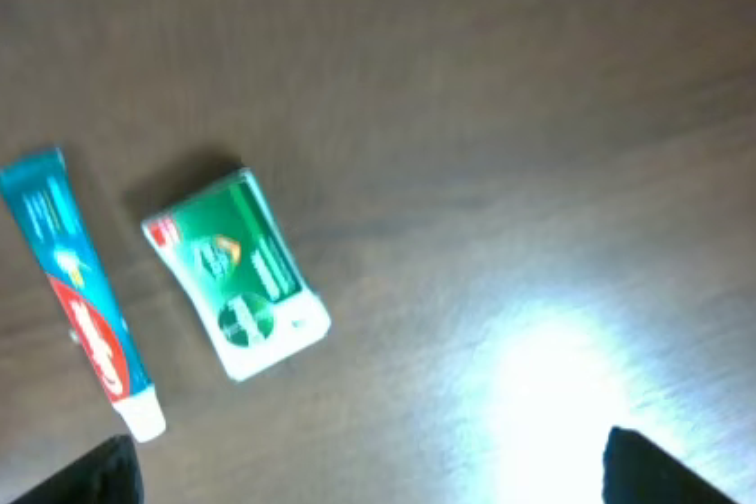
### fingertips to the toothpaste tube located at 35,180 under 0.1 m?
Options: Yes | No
No

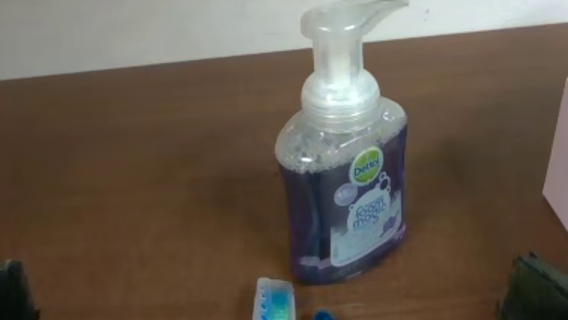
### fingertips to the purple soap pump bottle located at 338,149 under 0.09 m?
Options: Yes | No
No

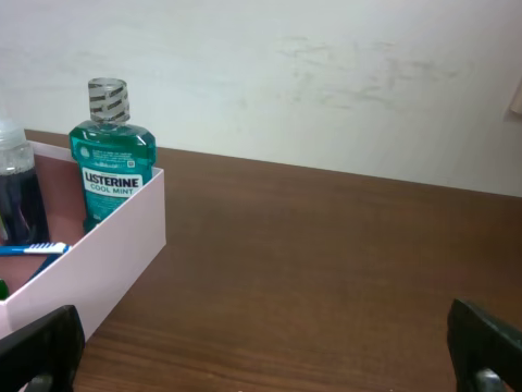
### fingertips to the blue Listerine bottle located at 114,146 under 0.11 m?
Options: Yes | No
No

